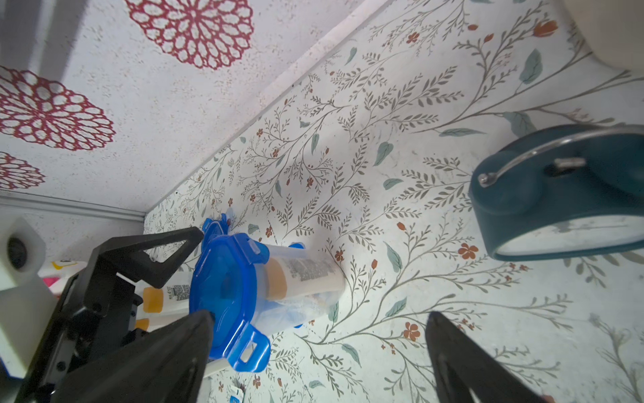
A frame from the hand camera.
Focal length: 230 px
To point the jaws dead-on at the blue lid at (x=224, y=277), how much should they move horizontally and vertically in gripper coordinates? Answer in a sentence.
It's 7.7 cm to the left and 4.6 cm down in the gripper's frame.

